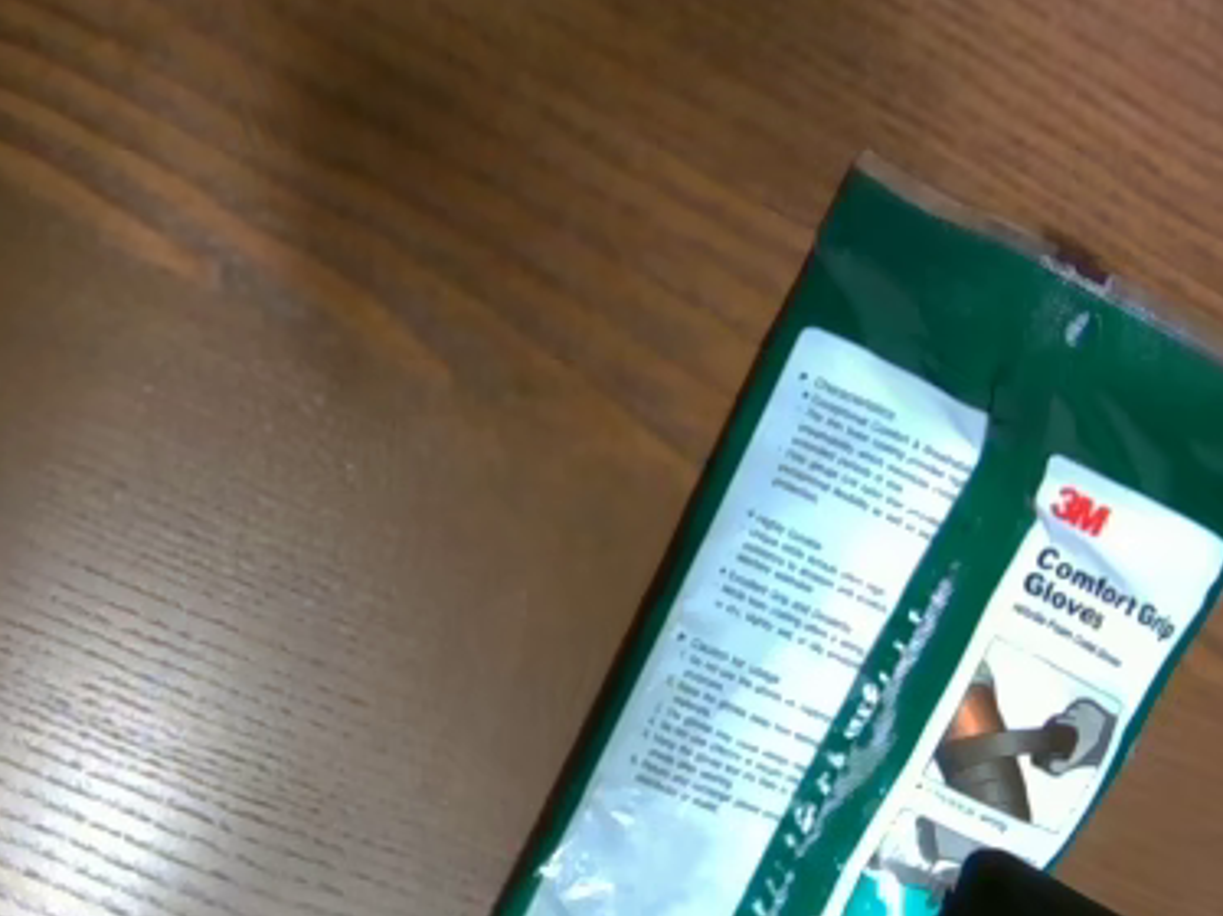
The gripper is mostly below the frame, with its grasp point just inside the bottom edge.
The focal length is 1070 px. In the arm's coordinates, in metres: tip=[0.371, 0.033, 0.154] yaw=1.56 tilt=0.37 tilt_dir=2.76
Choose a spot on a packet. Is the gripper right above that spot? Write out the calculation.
Packet: at (995, 469)
Going straight down, the gripper lands at: (358, 598)
Error right in the picture ≈ 0.152 m
Error up in the picture ≈ 0.033 m
Picture right, in the arm's axes = (cos(yaw), sin(yaw)) = (cos(1.56), sin(1.56)) = (0.011, 1.000)
Picture up, in the arm's axes = (-sin(yaw), cos(yaw)) = (-1.000, 0.011)
Move = error right * picture right + error up * picture up = 0.152 * (0.011, 1.000) + 0.033 * (-1.000, 0.011) = (-0.031, 0.152) m
Target = tip + move = (0.371, 0.033) + (-0.031, 0.152) = (0.340, 0.185) m
Length of the move = sqrt((-0.031)^2 + 0.152^2) = 0.155 m
Lined up (within 0.02 m)? 0.155 >= 0.02, so no
